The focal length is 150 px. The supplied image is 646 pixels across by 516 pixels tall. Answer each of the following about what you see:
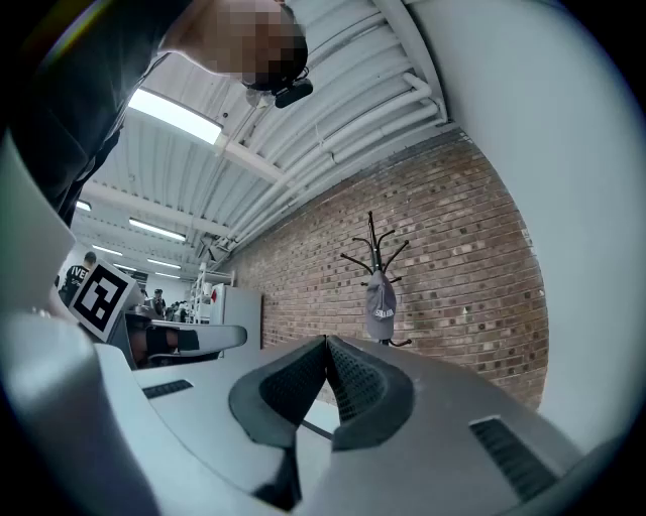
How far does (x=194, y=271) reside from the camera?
13.116ft

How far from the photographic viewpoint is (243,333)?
0.142 metres

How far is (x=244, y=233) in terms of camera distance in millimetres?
2427

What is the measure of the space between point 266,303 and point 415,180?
6.900 feet

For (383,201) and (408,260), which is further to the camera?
(383,201)

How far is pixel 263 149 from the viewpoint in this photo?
4.865 ft

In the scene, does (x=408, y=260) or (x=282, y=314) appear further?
(x=282, y=314)

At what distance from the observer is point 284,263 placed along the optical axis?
6.063 feet

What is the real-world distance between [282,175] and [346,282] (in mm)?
1522

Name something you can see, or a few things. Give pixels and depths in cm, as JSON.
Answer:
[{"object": "cap", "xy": [381, 306], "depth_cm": 58.7}]

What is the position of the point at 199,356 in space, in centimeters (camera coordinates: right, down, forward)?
(-12.6, 9.7, 11.1)

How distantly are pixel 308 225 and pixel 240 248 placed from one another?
2.133 m

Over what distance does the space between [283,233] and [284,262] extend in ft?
1.496

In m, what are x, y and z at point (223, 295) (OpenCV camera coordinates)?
(-1.159, 0.419, 1.528)

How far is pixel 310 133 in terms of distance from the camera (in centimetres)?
134.4

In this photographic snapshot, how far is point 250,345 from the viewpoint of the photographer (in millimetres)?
1634

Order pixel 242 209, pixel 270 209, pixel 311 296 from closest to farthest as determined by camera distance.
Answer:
pixel 311 296
pixel 270 209
pixel 242 209

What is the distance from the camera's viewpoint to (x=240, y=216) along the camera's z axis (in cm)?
263.7
